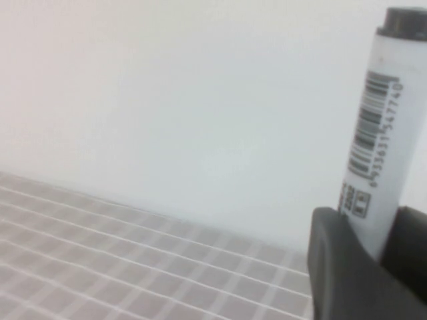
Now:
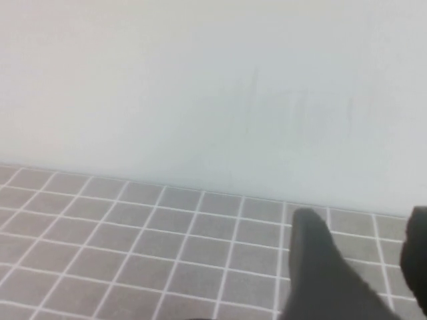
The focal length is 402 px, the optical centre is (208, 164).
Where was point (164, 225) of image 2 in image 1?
[289, 284]
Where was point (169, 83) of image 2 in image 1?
[304, 161]
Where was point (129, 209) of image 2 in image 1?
[258, 265]
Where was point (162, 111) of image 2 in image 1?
[294, 183]
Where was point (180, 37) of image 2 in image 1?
[320, 127]
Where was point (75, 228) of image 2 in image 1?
[214, 274]
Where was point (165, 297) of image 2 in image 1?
out of view
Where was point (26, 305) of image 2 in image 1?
out of view
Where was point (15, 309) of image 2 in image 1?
out of view
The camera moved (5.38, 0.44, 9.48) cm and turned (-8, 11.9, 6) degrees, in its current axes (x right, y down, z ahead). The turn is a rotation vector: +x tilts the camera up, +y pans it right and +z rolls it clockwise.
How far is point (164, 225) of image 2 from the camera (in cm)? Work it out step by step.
In image 1: (289, 284)
Lens distortion: small
With the camera's turn undone = (289, 284) rotated by (8, -11.9, -6) degrees = (212, 219)
Shift in x = 212 - 164 = 48 px
Pixels from centre = 212 - 208 = 4 px
Depth = (focal length * move right - pixels from centre * move ahead) / shift = (402 * 5.38 - 4 * 9.48) / 48 = (2162.76 - 37.92) / 48 = 2124.84 / 48 = 44.3 cm
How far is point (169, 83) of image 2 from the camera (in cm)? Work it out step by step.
In image 1: (304, 161)
Lens distortion: small
With the camera's turn undone = (304, 161) rotated by (8, -11.9, -6) degrees = (216, 100)
Shift in x = 216 - 169 = 47 px
Pixels from centre = 216 - 208 = 8 px
Depth = (focal length * move right - pixels from centre * move ahead) / shift = (402 * 5.38 - 8 * 9.48) / 47 = (2162.76 - 75.84) / 47 = 2086.92 / 47 = 44.4 cm
